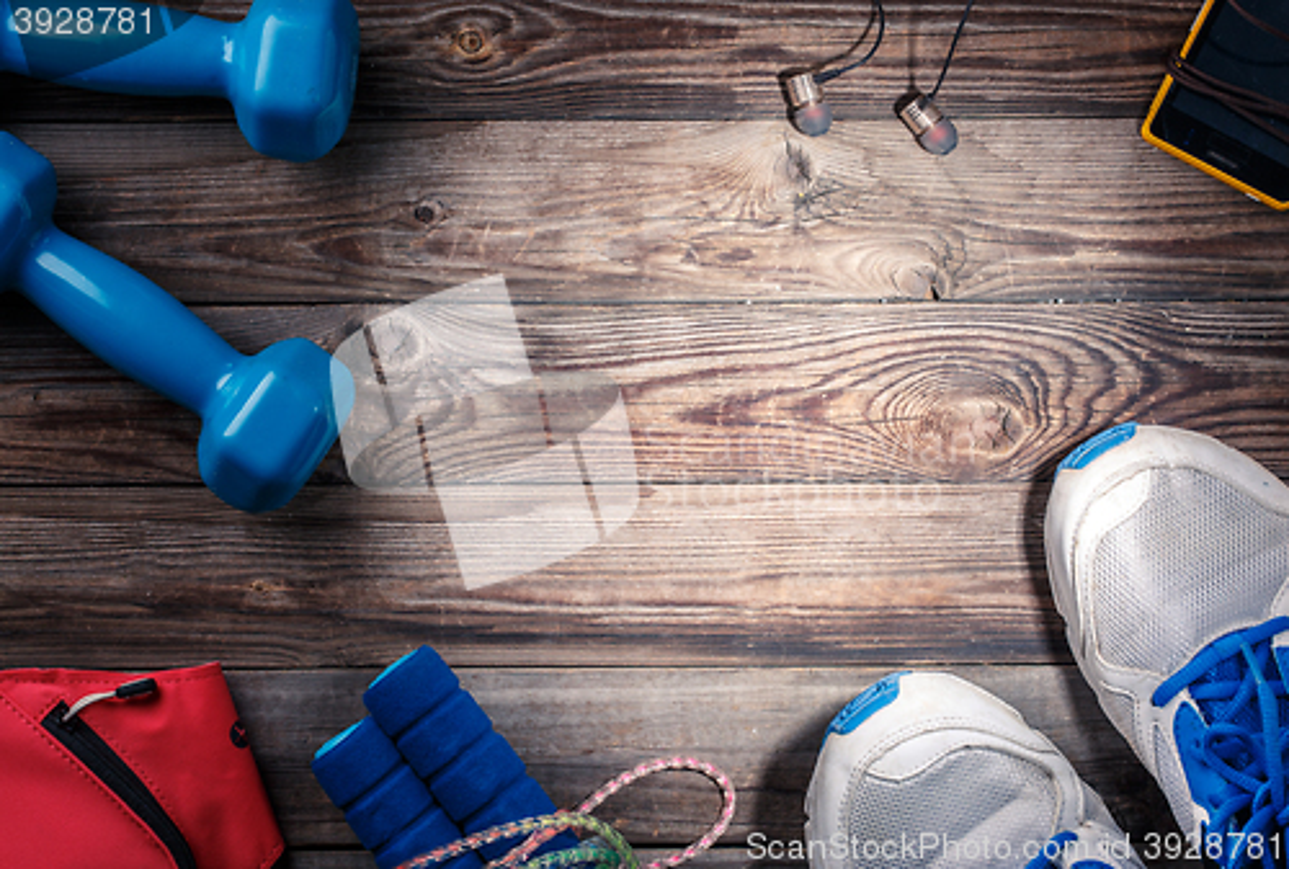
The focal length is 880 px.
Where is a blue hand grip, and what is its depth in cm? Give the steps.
Pixel: (457, 749)
Opposite edges: (387, 669), (545, 852)
Span in pixels = √((545 - 387)² + (852 - 669)²) = 242 px
Physical span ≈ 12.9 cm
Distance from the camera = focal length · physical span / span in pixels = 880 · 12.9 / 242 = 46.9 cm
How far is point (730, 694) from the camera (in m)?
0.516
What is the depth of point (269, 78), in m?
0.432
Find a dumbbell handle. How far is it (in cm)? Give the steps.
Pixel: (127, 318)
Opposite edges: (32, 253), (220, 382)
Span in pixels = √((220 - 32)² + (382 - 253)²) = 228 px
Physical span ≈ 11.6 cm
Distance from the camera = focal length · physical span / span in pixels = 880 · 11.6 / 228 = 44.8 cm
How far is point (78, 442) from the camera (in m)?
0.514
